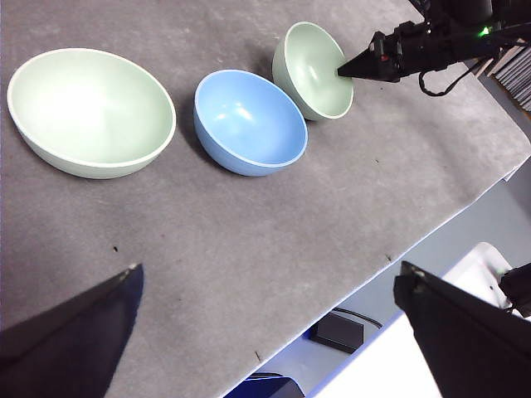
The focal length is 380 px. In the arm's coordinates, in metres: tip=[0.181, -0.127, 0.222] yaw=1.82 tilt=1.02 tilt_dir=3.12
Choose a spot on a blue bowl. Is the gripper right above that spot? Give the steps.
Blue bowl: at (250, 124)
Going straight down, the gripper lands at: (158, 381)
Offset right in the picture ≈ 0.062 m
Offset up in the picture ≈ 0.302 m
Picture right, in the arm's axes = (cos(yaw), sin(yaw)) = (cos(1.82), sin(1.82)) = (-0.247, 0.969)
Picture up, in the arm's axes = (-sin(yaw), cos(yaw)) = (-0.969, -0.247)
Move = offset right · picture right + offset up · picture up = 0.062 · (-0.247, 0.969) + 0.302 · (-0.969, -0.247) = (-0.308, -0.015) m
Goal = tip + move = (0.181, -0.127) + (-0.308, -0.015) = (-0.127, -0.142) m
Distance to move = √((-0.308)² + (-0.015)²) = 0.308 m
Lined up (within 0.02 m)? 0.308 ≥ 0.02, so no
